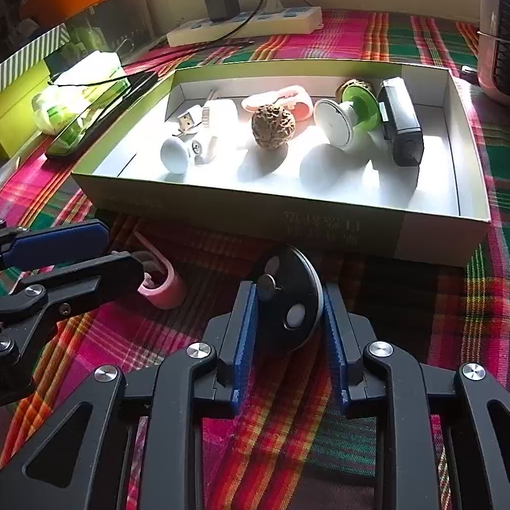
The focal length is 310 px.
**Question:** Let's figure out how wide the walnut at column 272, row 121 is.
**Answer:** 2.9 cm

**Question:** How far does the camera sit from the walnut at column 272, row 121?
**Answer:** 18.9 cm

